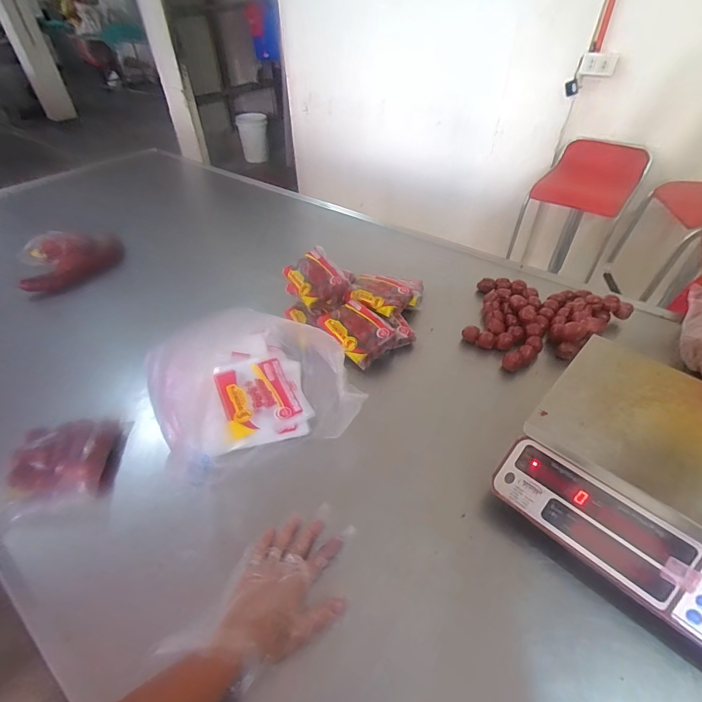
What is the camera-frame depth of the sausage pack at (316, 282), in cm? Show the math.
Edges: (297, 261), (339, 303)
Physical size across the line of sight: about 12.6 cm
Apparent size = sqrt((339 - 297)^2 + (303 - 261)^2) = 59 px
Focal length: about 380 px
Depth = focal length * physical size / apparent size = 380 * 12.6 / 59 = 81.2 cm
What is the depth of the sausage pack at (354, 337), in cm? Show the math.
Edges: (336, 307), (382, 355)
Physical size across the line of sight: about 12.6 cm
Apparent size = sqrt((382 - 336)^2 + (355 - 307)^2) = 66 px
Depth = focal length * physical size / apparent size = 380 * 12.6 / 66 = 72.5 cm
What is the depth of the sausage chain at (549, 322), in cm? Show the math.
Edges: (476, 289), (632, 313)
Physical size across the line of sight: about 33.0 cm
Apparent size = sqrt((632 - 476)^2 + (313 - 289)^2) = 158 px
Depth = focal length * physical size / apparent size = 380 * 33.0 / 158 = 79.4 cm
